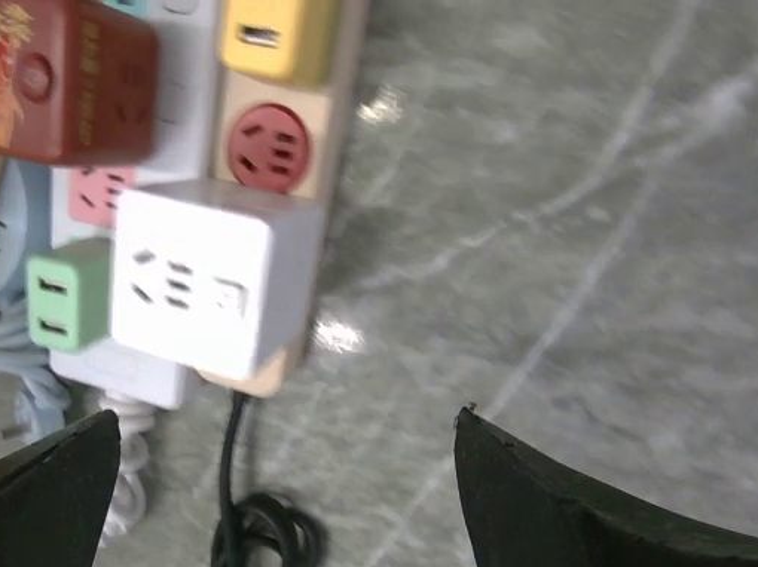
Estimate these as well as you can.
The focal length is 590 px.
After an up-down flip of the picture, where would the dark red cube adaptor sit relative to the beige power strip: right or left? Left
Assuming the lens faces north, is the beige power strip east or west of the dark red cube adaptor? East
